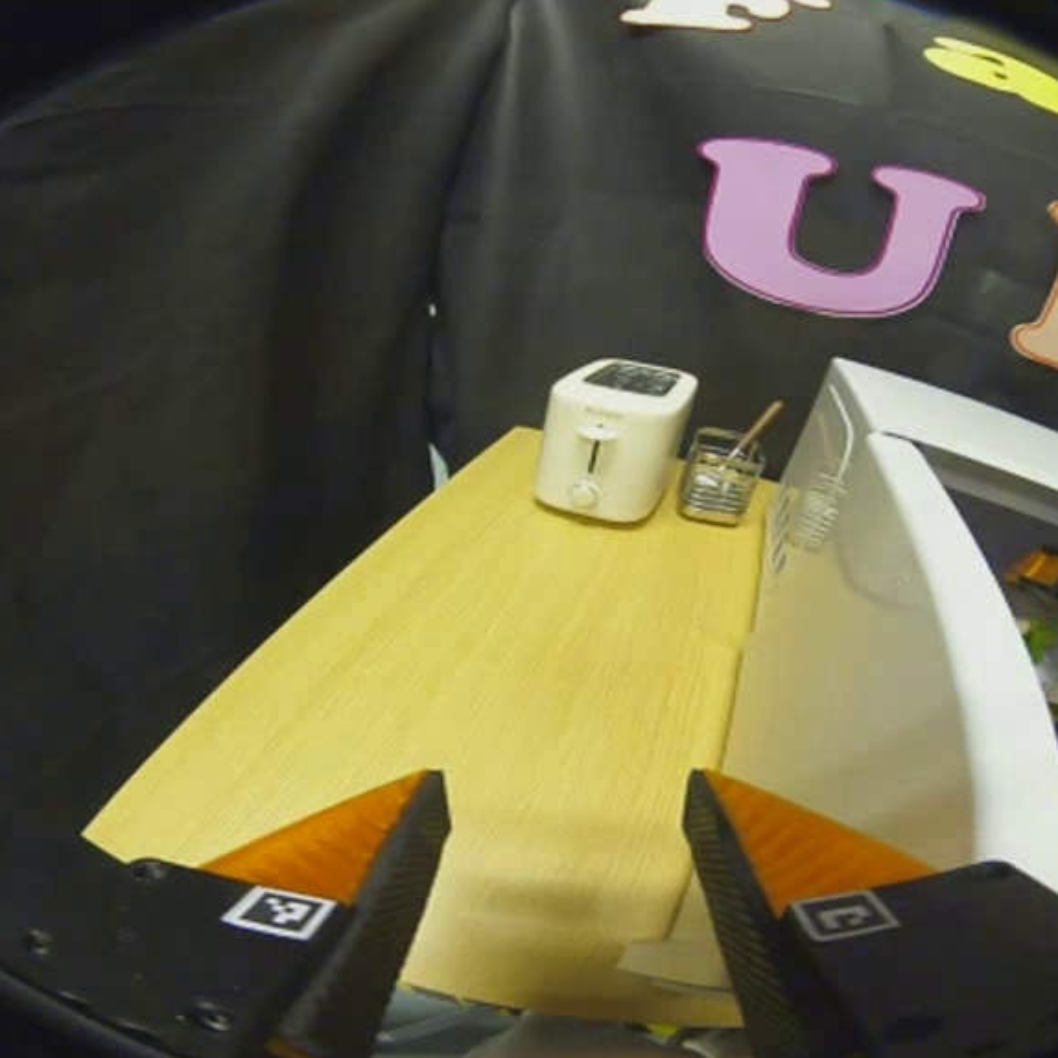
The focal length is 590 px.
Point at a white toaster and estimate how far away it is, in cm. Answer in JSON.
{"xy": [618, 404], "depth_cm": 53.9}
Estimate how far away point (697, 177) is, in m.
0.543
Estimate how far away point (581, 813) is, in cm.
33.5
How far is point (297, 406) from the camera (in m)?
0.589
